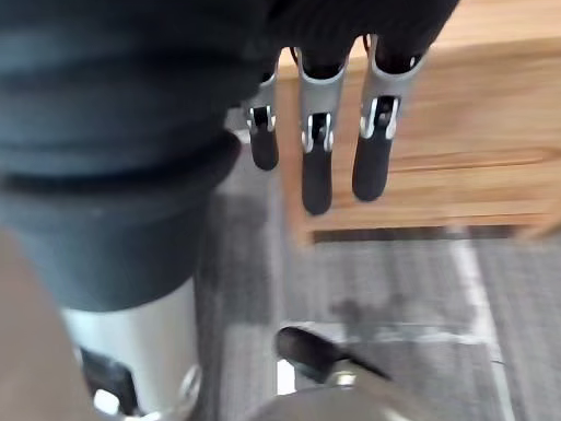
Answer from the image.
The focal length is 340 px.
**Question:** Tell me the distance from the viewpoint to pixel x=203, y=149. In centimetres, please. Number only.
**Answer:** 6.7

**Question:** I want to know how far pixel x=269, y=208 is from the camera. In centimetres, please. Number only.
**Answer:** 73.2

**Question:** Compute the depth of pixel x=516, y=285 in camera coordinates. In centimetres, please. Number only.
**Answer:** 67.4

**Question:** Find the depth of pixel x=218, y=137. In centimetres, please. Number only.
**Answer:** 7.0

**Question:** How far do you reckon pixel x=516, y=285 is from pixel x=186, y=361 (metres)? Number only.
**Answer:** 0.732

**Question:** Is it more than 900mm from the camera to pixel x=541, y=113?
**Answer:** no

